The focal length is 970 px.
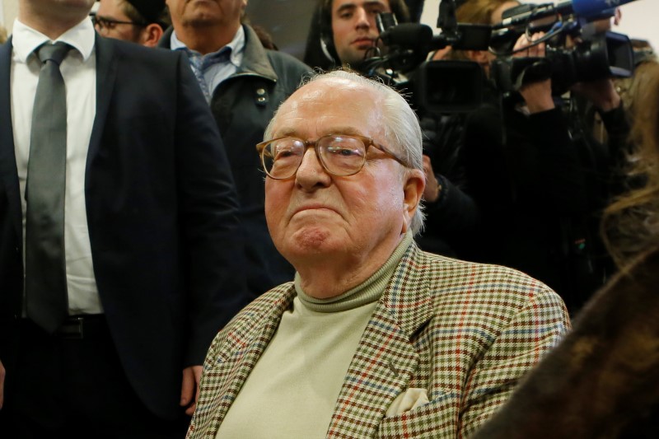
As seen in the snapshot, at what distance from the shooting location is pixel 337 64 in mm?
3336

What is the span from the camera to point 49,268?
222cm

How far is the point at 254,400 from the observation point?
5.62ft

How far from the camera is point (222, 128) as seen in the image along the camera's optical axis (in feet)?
9.04

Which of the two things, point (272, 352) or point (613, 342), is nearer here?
point (613, 342)

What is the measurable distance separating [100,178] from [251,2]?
2.07m

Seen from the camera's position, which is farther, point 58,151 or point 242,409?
point 58,151

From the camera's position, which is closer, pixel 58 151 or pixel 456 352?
pixel 456 352

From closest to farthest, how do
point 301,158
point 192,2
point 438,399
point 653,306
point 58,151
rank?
point 653,306
point 438,399
point 301,158
point 58,151
point 192,2

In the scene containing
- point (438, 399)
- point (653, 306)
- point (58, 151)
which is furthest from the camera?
point (58, 151)

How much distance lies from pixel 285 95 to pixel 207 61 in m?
0.28

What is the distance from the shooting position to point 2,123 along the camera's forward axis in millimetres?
2297

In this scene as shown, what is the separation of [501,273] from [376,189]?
297mm

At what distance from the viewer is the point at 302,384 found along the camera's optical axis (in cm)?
167

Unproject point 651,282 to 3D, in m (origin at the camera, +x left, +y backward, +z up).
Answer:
(-0.25, -0.74, -0.05)

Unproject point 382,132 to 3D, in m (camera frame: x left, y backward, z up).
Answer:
(-0.10, -1.78, 0.16)

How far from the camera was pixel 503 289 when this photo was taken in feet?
5.11

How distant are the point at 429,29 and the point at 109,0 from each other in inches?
49.6

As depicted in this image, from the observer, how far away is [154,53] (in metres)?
2.52

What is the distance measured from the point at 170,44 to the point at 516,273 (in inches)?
69.4

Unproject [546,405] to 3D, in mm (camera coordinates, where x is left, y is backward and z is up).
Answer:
(-169, -753, -145)

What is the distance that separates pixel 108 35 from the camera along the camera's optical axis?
3.45 metres

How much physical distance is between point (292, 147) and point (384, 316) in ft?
1.26
